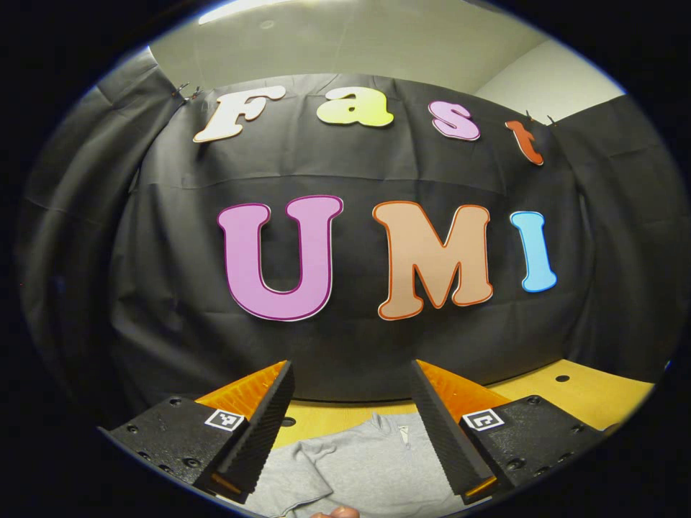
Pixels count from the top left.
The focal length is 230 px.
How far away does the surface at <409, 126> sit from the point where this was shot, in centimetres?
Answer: I'd estimate 59.3 centimetres.
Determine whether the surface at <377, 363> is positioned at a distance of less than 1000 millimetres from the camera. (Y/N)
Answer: Y
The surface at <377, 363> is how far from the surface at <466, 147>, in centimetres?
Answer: Best guess: 77.7 centimetres.
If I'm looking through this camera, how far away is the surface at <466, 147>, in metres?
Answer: 0.585 metres, roughly.
